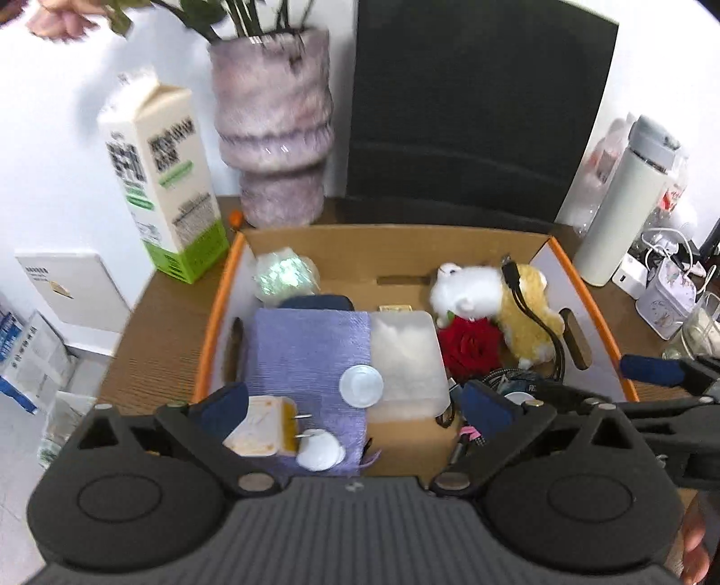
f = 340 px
> Quick one: the milk carton located at (162,198) or the white cap located at (319,447), which is farther out from the camera?
The milk carton.
> How far is it from the orange-edged cardboard box located at (216,310) over to pixel (93,441), in inches? No need to be exact.
Approximately 7 inches.
> I'd like the distance from the camera to the purple vase located at (272,130). (in inches) No need to be exact.
Approximately 11 inches.
> Which is nearer to us in this shot, the plush toy located at (495,297) or the purple cloth located at (306,355)?
The purple cloth.
